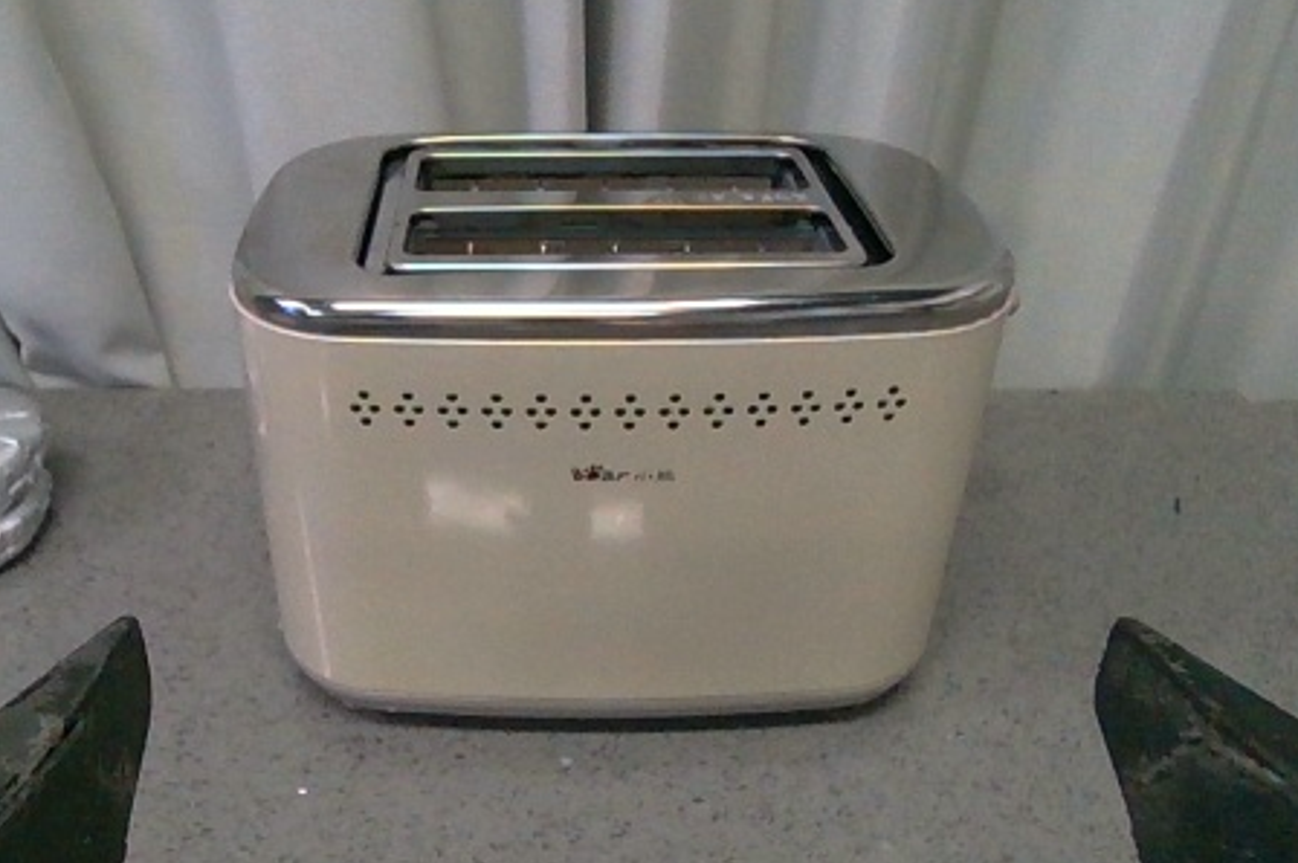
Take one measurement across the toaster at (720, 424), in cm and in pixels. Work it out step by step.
True span ≈ 23.3 cm
Edge pixels: (253, 424), (977, 424)
Span in pixels = 977 - 253 = 724 px
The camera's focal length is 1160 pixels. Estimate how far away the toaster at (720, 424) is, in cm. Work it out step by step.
Depth = focal length · true span / span in pixels = 1160 · 23.3 / 724 = 37.3 cm
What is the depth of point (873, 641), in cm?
40.8
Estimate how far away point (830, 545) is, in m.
0.38
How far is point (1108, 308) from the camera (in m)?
0.62
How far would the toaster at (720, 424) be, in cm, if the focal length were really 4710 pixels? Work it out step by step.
Depth = focal length · true span / span in pixels = 4710 · 23.3 / 724 = 151.6 cm
